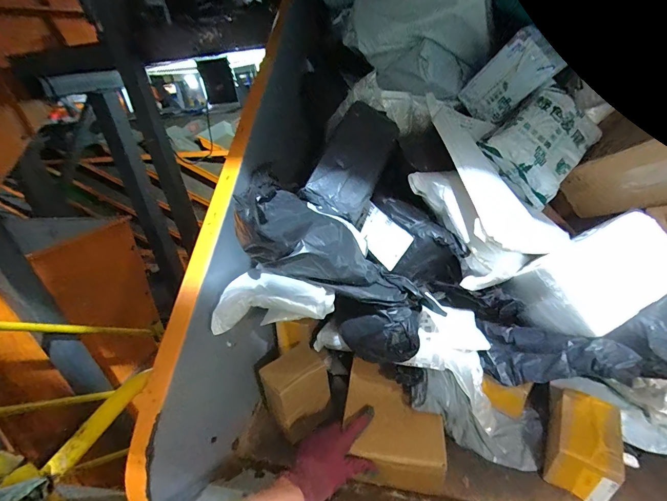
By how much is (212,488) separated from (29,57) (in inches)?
85.94

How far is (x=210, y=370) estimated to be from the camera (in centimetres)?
57.1

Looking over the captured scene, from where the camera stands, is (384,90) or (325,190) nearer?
(325,190)

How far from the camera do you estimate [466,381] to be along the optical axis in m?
0.57

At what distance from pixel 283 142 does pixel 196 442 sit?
0.82 meters

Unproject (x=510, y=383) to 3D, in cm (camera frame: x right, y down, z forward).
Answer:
(30.6, 22.9, 58.7)

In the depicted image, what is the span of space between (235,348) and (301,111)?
0.70 m

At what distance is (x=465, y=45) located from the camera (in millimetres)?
667

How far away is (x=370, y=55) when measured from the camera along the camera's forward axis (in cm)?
66.4

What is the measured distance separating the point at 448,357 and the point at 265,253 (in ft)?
1.15

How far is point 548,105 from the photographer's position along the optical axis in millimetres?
612

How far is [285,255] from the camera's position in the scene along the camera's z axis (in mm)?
475

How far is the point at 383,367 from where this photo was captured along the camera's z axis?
62.3cm

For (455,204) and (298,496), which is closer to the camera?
(298,496)

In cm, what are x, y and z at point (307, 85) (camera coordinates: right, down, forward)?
(-7.0, -44.9, 92.6)

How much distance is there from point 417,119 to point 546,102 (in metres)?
0.23

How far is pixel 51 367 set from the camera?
48.07 inches

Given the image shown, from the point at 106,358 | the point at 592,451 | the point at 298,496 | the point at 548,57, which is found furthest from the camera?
the point at 106,358

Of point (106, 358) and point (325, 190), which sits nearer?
point (325, 190)

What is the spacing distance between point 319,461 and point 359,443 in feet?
0.21

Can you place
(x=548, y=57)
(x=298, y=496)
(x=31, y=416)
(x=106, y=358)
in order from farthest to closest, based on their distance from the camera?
(x=106, y=358)
(x=31, y=416)
(x=548, y=57)
(x=298, y=496)

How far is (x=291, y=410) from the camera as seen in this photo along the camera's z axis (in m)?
0.60

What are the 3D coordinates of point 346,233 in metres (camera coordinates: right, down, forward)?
(0.021, -0.026, 0.535)
